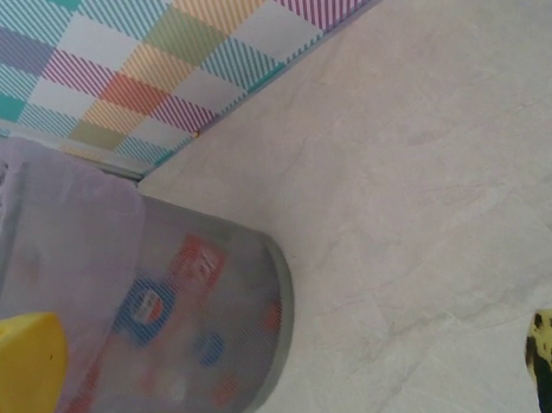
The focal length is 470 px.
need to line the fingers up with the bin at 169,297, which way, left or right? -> left
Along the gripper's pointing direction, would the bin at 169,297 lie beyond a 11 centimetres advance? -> yes
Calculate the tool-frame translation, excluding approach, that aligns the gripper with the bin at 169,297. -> 9.7 centimetres to the left; 19.4 centimetres down
